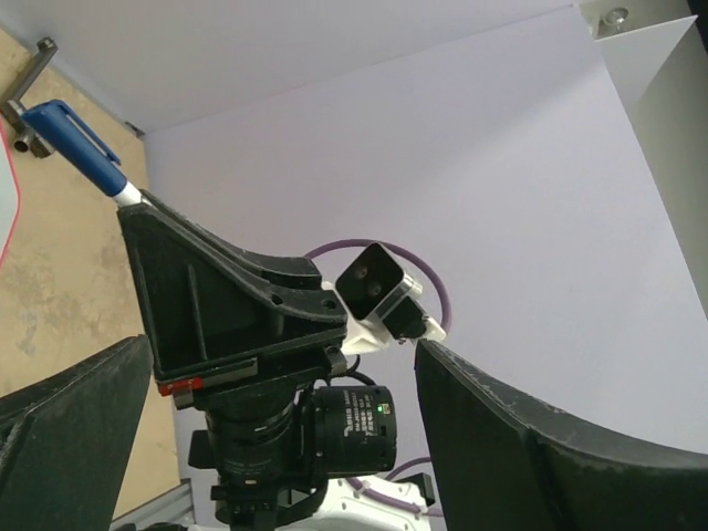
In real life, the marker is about 51 millimeters long.
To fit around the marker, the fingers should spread 14 millimeters.
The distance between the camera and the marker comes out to 163 millimeters.
